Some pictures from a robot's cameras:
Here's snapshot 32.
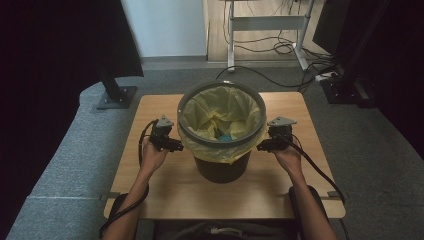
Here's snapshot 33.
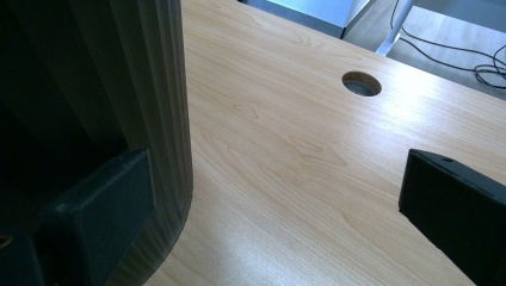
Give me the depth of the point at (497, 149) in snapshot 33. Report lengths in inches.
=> 10.7 inches
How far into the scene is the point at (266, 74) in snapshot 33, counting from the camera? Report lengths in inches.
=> 12.7 inches
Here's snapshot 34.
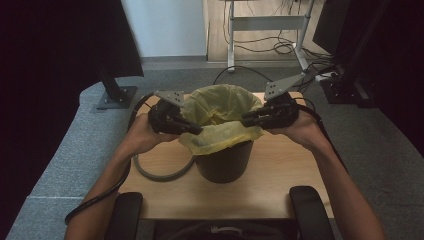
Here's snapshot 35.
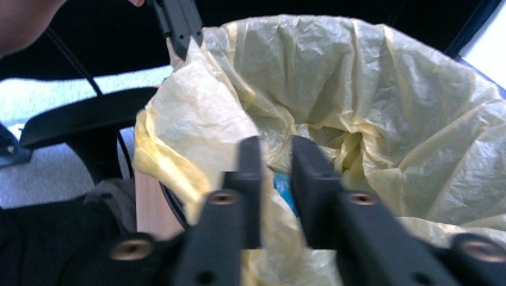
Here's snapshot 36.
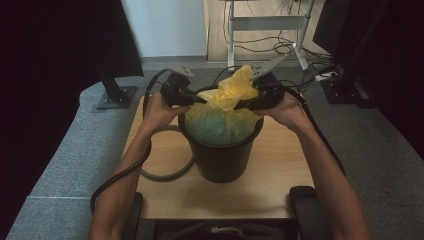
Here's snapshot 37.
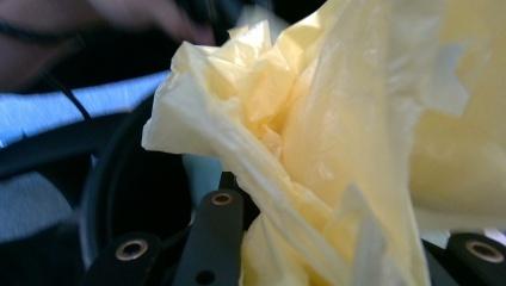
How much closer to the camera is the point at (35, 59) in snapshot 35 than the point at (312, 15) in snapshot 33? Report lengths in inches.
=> 16.8 inches
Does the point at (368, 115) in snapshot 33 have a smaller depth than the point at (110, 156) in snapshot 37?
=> No
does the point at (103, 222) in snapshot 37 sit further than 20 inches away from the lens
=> No
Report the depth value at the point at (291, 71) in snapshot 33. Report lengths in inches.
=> 13.0 inches
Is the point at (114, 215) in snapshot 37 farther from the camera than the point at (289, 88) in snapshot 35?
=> No
